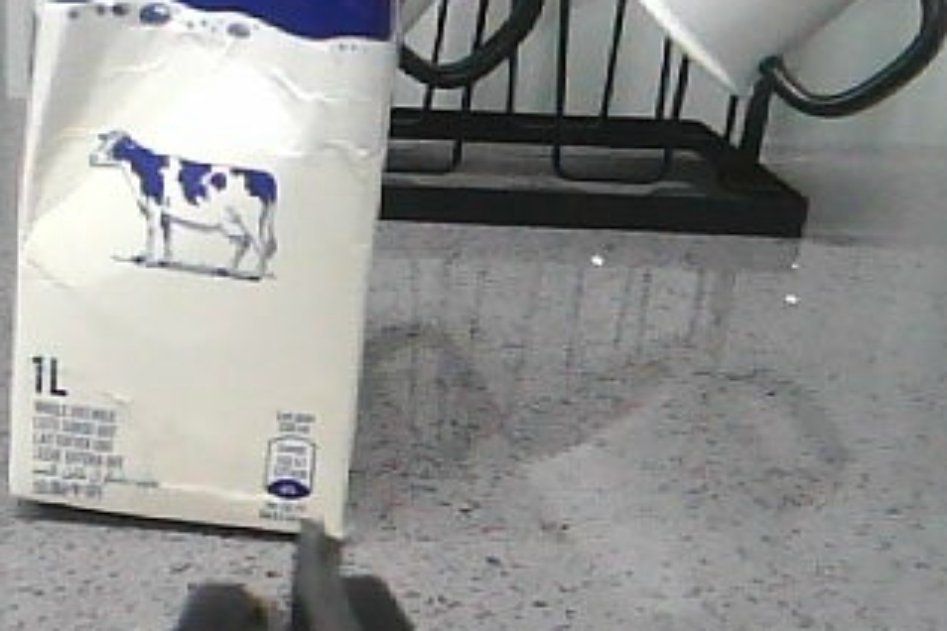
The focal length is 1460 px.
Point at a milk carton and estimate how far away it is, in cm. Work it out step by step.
Pixel: (212, 52)
Opposite edges: (34, 91), (384, 115)
Size in pixels = sqrt((384 - 34)^2 + (115 - 91)^2) = 351 px
Physical size: about 6.9 cm
Depth = focal length * physical size / size in pixels = 1460 * 6.9 / 351 = 28.7 cm
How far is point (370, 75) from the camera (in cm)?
28.0
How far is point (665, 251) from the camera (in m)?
0.541
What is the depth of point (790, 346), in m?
0.457
